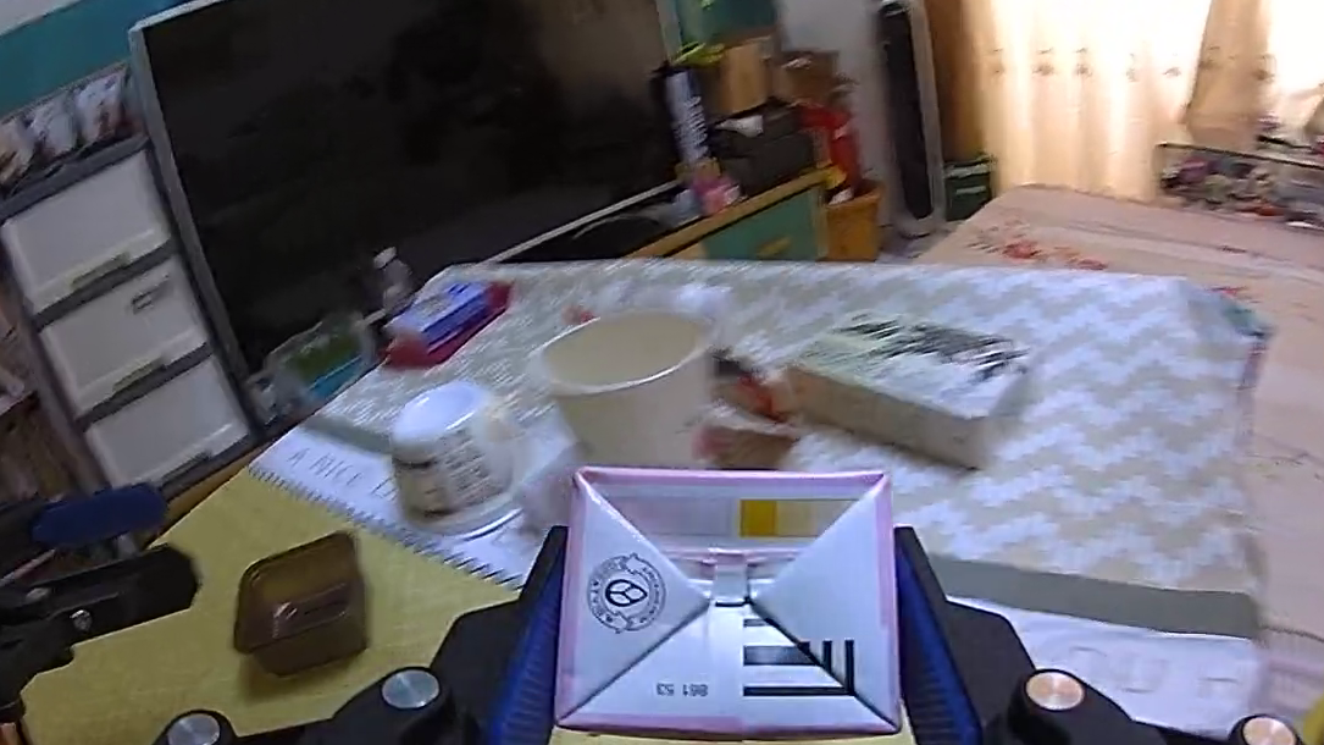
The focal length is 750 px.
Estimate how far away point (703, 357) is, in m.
0.302
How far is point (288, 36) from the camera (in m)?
1.316
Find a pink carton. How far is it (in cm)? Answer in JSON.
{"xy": [720, 601], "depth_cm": 9.3}
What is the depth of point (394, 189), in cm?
160.0
